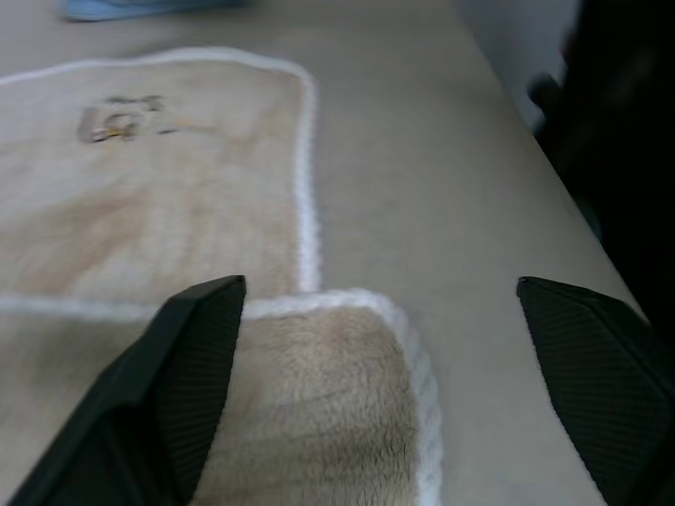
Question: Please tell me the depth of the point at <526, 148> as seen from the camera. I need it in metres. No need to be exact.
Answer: 0.23 m

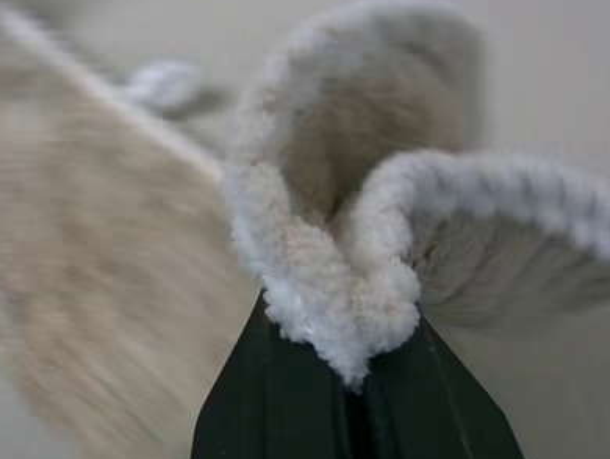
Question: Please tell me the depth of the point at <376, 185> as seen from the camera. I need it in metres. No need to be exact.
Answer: 0.08 m

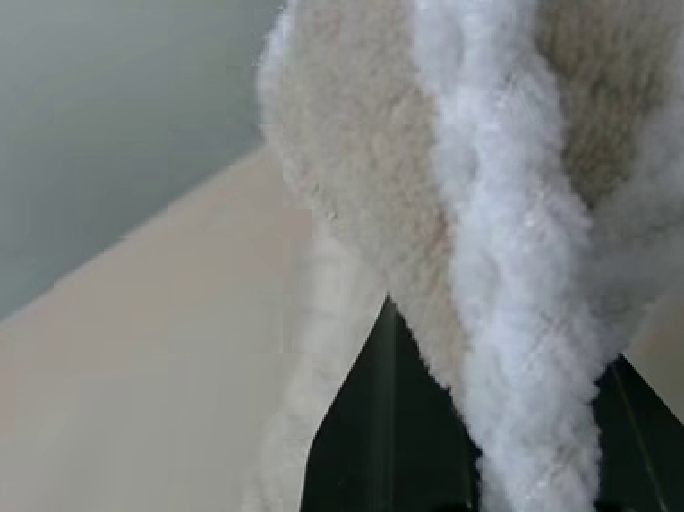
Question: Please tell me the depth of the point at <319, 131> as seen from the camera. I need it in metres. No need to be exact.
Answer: 0.08 m

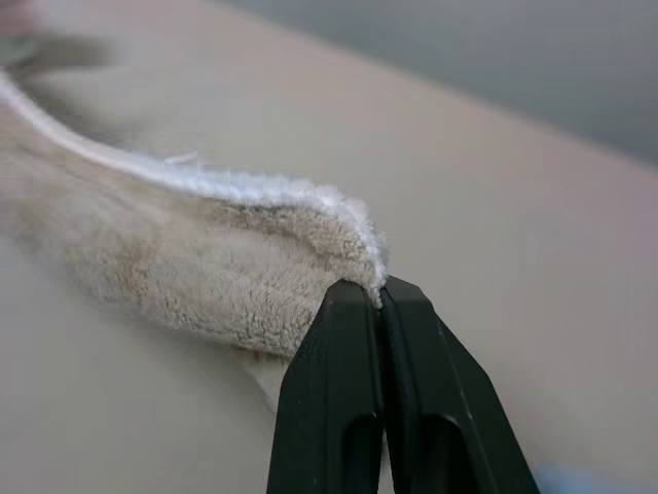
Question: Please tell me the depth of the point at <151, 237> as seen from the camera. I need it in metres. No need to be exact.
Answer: 0.12 m

